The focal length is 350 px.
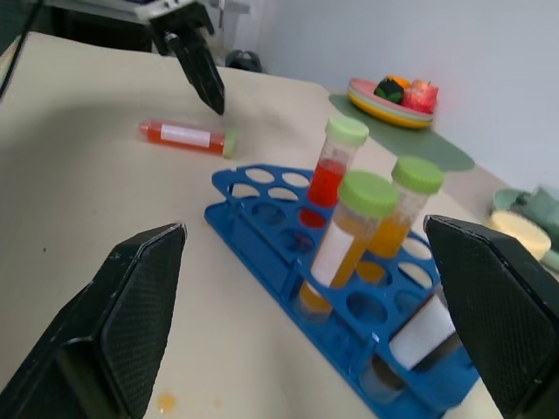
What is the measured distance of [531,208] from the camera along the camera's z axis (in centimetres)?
43.2

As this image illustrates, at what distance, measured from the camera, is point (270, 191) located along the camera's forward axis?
348 millimetres

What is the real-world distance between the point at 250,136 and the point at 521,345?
0.462m

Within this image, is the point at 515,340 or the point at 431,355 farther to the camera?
the point at 431,355

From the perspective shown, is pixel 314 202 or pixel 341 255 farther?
pixel 314 202

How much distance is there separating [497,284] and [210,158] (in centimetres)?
38.1

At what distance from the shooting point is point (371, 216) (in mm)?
205

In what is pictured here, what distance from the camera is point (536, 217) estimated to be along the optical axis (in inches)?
16.68

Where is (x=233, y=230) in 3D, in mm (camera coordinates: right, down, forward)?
(-36, 18, 302)

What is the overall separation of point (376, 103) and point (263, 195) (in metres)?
0.485

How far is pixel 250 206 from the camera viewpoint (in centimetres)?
29.0

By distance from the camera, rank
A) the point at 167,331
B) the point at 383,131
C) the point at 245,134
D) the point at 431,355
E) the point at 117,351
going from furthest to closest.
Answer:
the point at 383,131
the point at 245,134
the point at 431,355
the point at 167,331
the point at 117,351

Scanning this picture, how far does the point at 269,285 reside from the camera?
10.79 inches

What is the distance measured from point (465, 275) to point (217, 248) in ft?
0.795

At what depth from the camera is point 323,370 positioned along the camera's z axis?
0.233 meters

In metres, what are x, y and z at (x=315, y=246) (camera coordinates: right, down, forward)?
(0.032, 0.029, 0.268)

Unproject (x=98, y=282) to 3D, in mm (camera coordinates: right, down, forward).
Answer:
(-33, 14, 65)

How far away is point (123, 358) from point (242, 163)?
0.377 m

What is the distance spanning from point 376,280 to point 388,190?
86 millimetres

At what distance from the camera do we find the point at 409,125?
0.710 metres

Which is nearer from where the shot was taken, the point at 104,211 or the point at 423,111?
the point at 104,211

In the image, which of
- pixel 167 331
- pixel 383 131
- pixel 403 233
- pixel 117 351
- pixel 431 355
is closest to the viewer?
pixel 117 351

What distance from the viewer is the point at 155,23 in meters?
0.351
